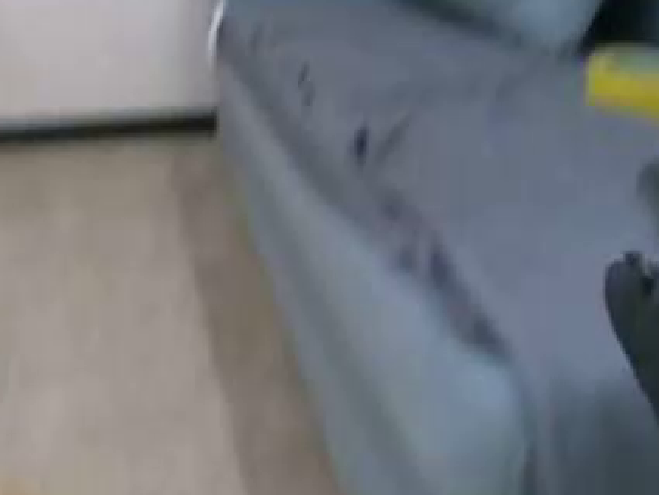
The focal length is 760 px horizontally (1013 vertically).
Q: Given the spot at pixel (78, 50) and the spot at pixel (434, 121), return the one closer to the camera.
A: the spot at pixel (434, 121)
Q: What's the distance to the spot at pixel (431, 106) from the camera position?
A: 0.97 meters
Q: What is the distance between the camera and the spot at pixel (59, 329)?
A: 1.17 meters
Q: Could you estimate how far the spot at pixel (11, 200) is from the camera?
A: 1.55 meters
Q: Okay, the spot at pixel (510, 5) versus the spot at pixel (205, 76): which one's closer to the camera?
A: the spot at pixel (510, 5)
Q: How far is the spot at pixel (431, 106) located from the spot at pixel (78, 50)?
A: 1.14 meters
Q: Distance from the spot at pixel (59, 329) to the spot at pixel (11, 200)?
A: 0.49 meters
